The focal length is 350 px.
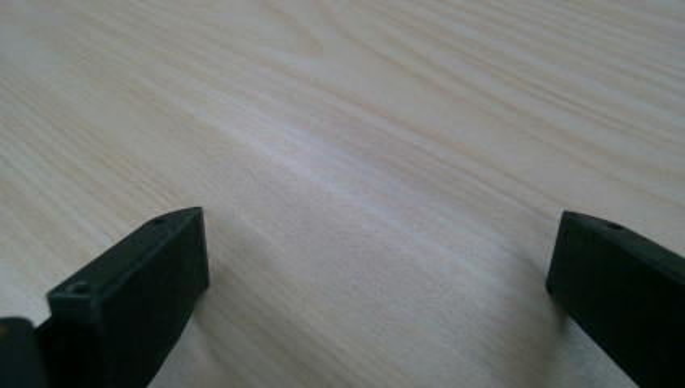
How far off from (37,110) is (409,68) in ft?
0.445

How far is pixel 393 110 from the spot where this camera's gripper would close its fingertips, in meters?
0.039

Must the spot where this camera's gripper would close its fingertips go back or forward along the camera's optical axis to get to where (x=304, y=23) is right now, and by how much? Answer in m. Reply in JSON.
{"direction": "forward", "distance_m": 0.033}

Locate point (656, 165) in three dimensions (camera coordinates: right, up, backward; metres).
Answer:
(0.103, 0.009, -0.114)

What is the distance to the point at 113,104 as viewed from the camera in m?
0.126

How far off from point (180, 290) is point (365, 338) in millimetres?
47

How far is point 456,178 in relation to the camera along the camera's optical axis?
0.112 metres

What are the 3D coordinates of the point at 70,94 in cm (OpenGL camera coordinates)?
(-10.0, 3.6, -12.8)

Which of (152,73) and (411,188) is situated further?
(152,73)

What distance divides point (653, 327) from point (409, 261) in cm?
5.3

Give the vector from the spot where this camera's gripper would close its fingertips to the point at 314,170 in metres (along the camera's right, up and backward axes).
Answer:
(-0.018, 0.014, -0.001)

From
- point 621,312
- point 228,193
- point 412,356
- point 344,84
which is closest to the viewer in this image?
point 621,312

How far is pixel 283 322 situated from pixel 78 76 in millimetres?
121

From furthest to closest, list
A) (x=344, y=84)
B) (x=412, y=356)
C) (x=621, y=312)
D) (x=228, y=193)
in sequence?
(x=344, y=84) → (x=228, y=193) → (x=412, y=356) → (x=621, y=312)

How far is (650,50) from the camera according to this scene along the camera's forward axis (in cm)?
13.7

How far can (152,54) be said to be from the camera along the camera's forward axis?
137mm

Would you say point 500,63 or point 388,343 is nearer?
point 388,343

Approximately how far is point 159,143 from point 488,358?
11.9 cm

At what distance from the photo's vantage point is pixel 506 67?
0.134 metres

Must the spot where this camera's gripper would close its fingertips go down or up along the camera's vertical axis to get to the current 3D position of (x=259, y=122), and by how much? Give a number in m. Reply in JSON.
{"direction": "up", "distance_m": 0.031}

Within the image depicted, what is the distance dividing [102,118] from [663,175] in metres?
0.189

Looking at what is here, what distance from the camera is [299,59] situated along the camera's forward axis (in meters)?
0.136

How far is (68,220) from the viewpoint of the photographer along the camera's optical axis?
0.105 metres

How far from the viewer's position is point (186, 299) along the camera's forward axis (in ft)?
0.243

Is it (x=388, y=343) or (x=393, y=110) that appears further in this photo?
(x=393, y=110)

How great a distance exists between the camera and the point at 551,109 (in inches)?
4.91

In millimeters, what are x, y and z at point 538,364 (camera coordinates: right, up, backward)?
(49, -43, -87)
